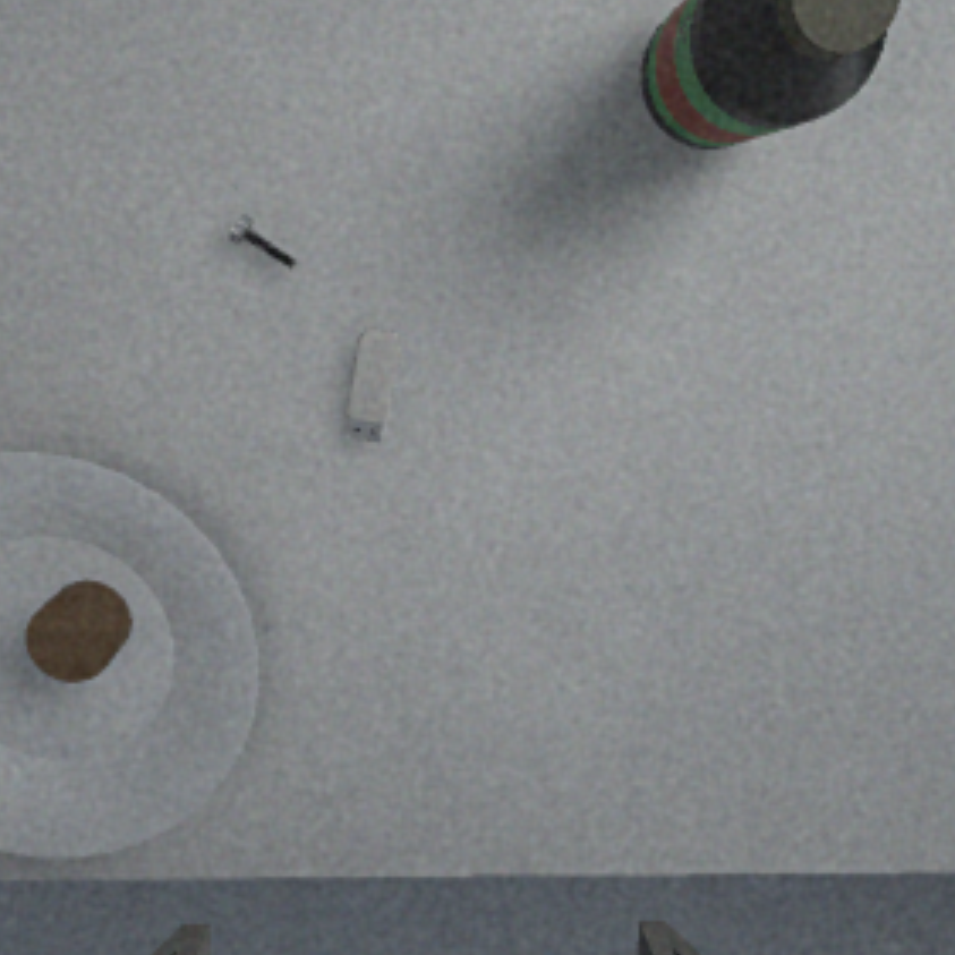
Prompt: how far r the fingers from the bolt seen at [256, 239]
(A) 25.9 inches
(B) 54.2 inches
(C) 12.4 inches
(D) 113.5 inches
Response: (C) 12.4 inches

Prompt: The cylinder seen at [79, 630], left of the hand or right of it?
(A) right
(B) left
Response: (B) left

Prompt: State the lateral offset of the bottle seen at [773, 35] with respect to the gripper tips.
(A) right: 4.1 inches
(B) left: 4.1 inches
Response: (A) right: 4.1 inches

